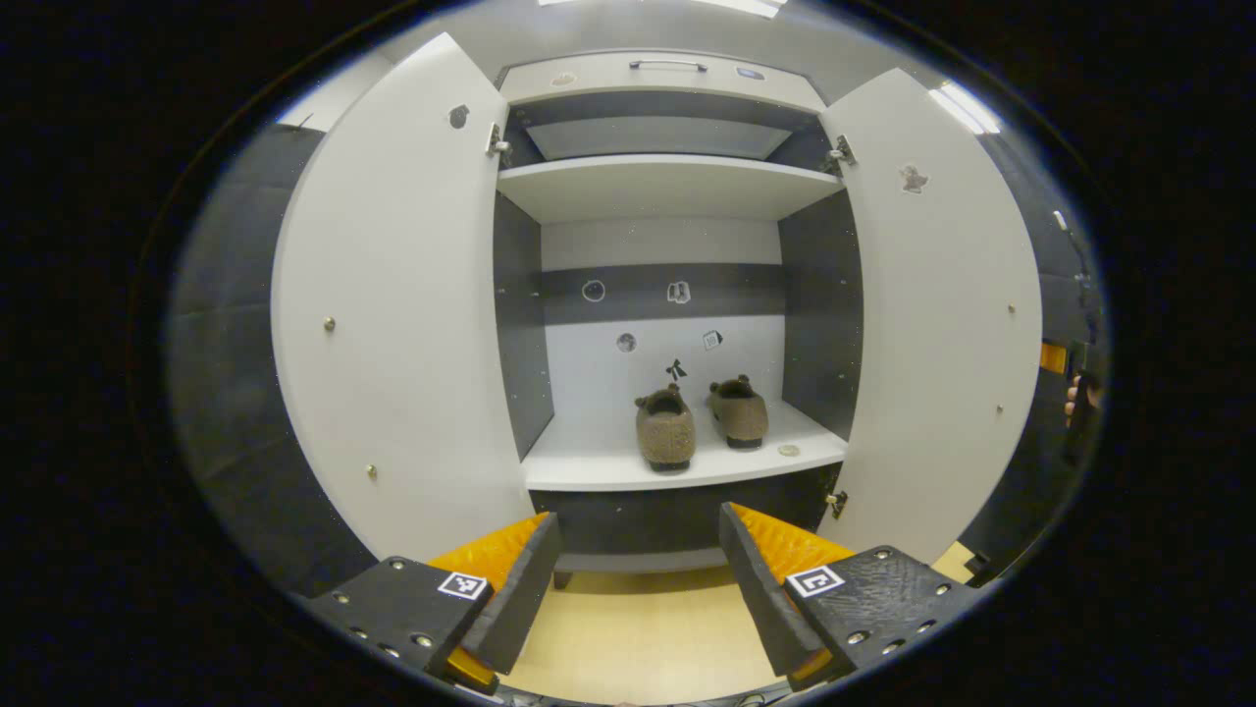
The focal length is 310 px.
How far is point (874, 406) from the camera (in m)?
0.319
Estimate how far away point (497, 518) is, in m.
0.280
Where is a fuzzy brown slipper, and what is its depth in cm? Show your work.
Pixel: (664, 418)
Endpoints: (636, 432), (694, 423)
Size in the image = sqrt((694 - 636)**2 + (432 - 423)**2) = 59 px
Real size ~ 7.9 cm
Depth = focal length * real size / size in the image = 310 * 7.9 / 59 = 41.5 cm
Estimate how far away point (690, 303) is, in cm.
62.3
